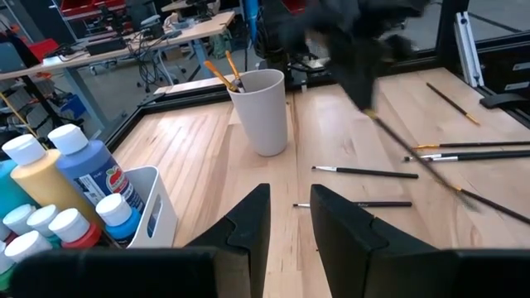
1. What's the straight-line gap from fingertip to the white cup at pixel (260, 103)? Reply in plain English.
About 10.6 inches from the white cup at pixel (260, 103).
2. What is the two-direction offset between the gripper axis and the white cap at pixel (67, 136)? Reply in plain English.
In the tool frame, pointing the fingers straight at the white cap at pixel (67, 136) calls for a shift of 8.2 inches left and 0.8 inches down.
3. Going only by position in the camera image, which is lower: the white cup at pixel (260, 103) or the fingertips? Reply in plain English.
The fingertips are lower in the camera image.
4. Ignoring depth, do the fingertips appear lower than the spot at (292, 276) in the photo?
No.
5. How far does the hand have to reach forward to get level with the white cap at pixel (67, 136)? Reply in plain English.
I'd say 6.1 inches.
